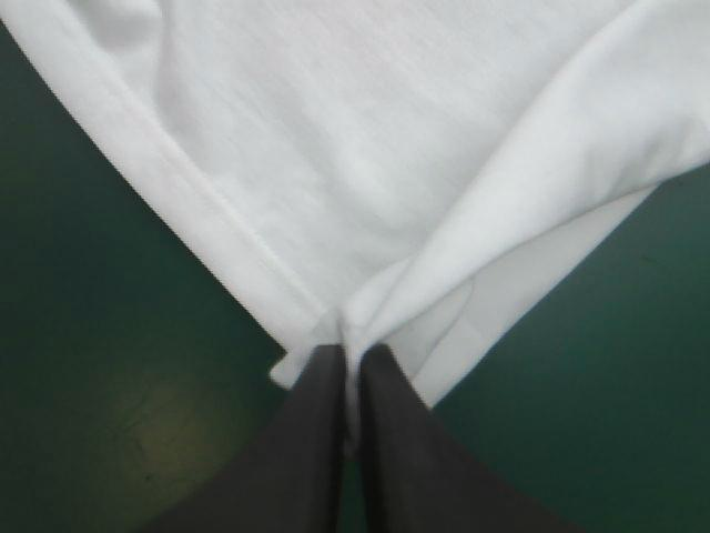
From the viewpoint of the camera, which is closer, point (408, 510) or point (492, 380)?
point (408, 510)

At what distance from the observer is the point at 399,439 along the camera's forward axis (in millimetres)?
79

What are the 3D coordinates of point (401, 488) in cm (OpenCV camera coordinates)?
(0.6, 3.0, 6.7)

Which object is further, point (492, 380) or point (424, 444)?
point (492, 380)

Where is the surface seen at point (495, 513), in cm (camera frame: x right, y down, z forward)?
(1.6, 3.0, 6.1)

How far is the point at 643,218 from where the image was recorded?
0.610 feet

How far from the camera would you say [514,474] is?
0.181 metres

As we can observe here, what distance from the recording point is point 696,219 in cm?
18.5

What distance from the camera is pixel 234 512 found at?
0.201 ft

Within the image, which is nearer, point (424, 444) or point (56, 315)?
point (424, 444)

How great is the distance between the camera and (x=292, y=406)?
89mm

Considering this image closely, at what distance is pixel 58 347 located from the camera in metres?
0.186

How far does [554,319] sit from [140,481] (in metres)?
0.148

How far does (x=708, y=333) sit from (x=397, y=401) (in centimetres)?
14.4

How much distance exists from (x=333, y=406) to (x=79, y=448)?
5.30 inches

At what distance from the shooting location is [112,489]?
184 millimetres

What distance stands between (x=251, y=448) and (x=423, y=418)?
2.7 cm
